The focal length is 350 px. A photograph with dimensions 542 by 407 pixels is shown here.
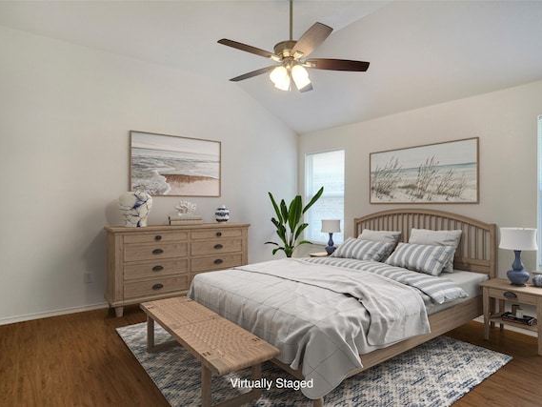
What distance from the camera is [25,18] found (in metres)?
3.37

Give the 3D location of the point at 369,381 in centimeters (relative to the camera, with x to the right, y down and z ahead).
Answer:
(67, 122, 236)

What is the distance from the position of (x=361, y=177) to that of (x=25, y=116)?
404 centimetres

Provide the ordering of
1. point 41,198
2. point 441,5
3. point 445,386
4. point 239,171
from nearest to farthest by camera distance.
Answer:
point 445,386, point 441,5, point 41,198, point 239,171

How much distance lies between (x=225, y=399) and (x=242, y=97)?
4.14m

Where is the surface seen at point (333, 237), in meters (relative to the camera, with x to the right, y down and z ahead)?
(0.96, 0.53, 5.29)

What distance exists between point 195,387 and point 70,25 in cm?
360

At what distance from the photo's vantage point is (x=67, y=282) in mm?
3847

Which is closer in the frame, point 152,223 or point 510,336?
point 510,336

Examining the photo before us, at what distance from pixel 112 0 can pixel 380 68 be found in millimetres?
2741

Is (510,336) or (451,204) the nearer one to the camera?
(510,336)

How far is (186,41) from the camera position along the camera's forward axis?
384 cm

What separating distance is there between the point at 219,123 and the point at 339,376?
12.7 ft

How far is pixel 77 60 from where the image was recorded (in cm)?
388

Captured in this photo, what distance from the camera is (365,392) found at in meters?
2.23

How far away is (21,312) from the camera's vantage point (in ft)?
11.8

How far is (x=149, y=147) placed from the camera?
433 cm

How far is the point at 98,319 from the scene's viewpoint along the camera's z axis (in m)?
3.65

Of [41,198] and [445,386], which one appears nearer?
[445,386]

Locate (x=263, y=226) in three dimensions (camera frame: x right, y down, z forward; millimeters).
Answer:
(-119, 358, 5418)

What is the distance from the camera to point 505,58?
3.09 metres

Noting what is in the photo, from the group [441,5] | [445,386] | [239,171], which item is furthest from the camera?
[239,171]

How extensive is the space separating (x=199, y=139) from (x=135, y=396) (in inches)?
130
